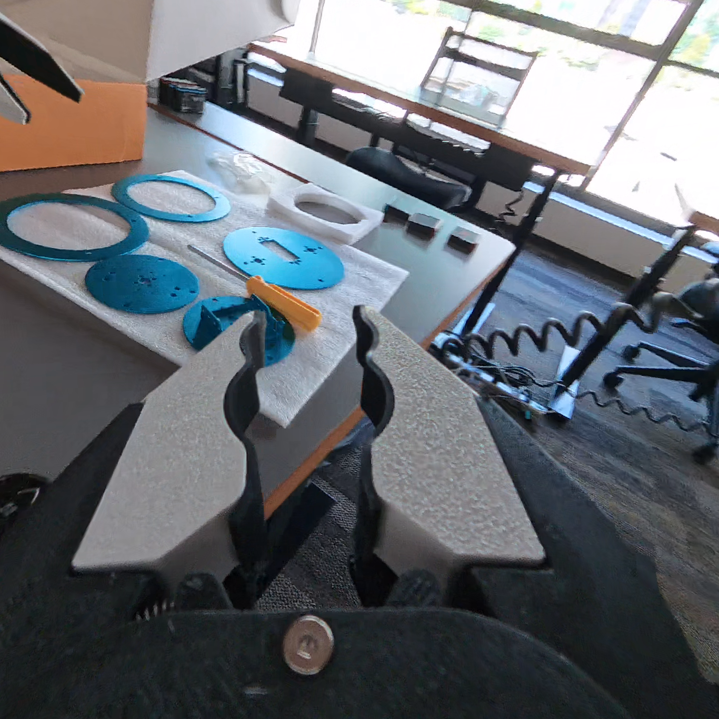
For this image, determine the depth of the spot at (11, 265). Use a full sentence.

The camera is separated from the spot at (11, 265) by 27.6 centimeters.

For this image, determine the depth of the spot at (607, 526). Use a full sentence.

The camera is separated from the spot at (607, 526) by 7.3 centimeters.

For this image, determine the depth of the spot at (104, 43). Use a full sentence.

The camera is separated from the spot at (104, 43) by 50.6 centimeters.

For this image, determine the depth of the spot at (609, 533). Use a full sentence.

The camera is separated from the spot at (609, 533) by 7.2 centimeters.

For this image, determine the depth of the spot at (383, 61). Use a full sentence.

The camera is separated from the spot at (383, 61) by 337.4 centimeters.

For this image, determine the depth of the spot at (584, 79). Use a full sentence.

The camera is separated from the spot at (584, 79) by 291.7 centimeters.

